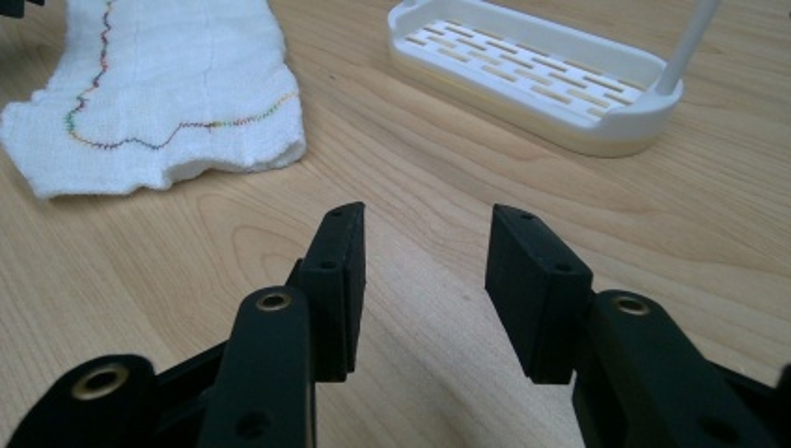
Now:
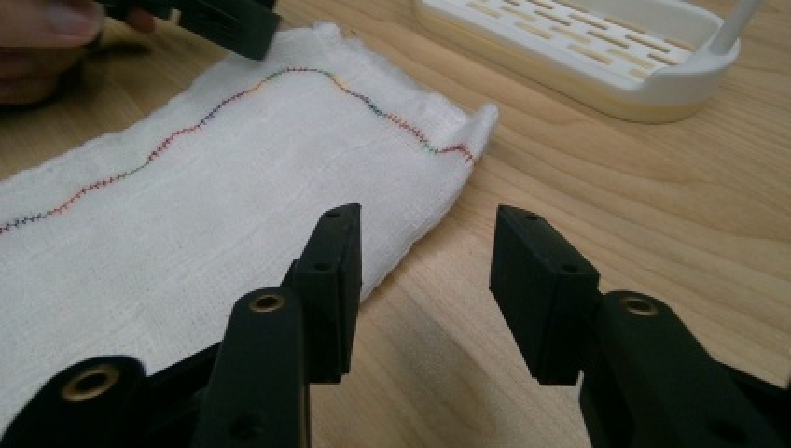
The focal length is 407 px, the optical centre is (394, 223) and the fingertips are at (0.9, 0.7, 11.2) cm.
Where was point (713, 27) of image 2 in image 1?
[658, 69]
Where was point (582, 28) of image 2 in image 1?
[544, 71]
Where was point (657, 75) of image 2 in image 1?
[611, 115]
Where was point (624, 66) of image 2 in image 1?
[582, 105]
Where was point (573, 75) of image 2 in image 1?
[536, 115]
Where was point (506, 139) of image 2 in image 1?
[476, 175]
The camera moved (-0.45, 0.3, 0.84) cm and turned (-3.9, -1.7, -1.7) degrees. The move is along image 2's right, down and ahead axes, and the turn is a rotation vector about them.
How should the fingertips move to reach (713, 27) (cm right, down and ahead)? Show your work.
In image 1: (658, 69)
Lens distortion: small
With the camera's turn undone = (658, 69) rotated by (3.9, 1.7, 1.7) degrees = (689, 41)
Disparity in x = 689 - 713 = -24 px
Pixels from centre = 689 - 394 = 295 px
Depth = (focal length × move right - pixels from centre × move ahead) / disparity = (407 × (-0.45) - 295 × 0.84) / (-24) = (-183.15 - 247.8) / (-24) = -430.95 / (-24) = 18.0 cm
Right of the camera ≈ 14.3 cm
Down from the camera ≈ -8.8 cm
Offset = (right, down, depth) - fingertips = (14.3, -8.8, 18.0) - (0.9, 0.7, 11.2) = (13.4, -9.5, 6.8) cm
Would closing now pinch that exact spot? no
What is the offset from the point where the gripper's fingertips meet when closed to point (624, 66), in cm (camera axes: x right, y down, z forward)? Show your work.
In image 1: (582, 105)
Lens distortion: small
With the camera's turn undone = (582, 105) rotated by (3.9, 1.7, 1.7) degrees = (605, 78)
Disparity in x = 605 - 624 = -19 px
Pixels from centre = 605 - 394 = 211 px
Depth = (focal length × move right - pixels from centre × move ahead) / disparity = (407 × (-0.45) - 211 × 0.84) / (-19) = (-183.15 - 177.24) / (-19) = -360.39 / (-19) = 19.0 cm
Right of the camera ≈ 10.9 cm
Down from the camera ≈ -7.4 cm
Offset = (right, down, depth) - fingertips = (10.9, -7.4, 19.0) - (0.9, 0.7, 11.2) = (10.0, -8.1, 7.8) cm
Would closing now pinch that exact spot? no
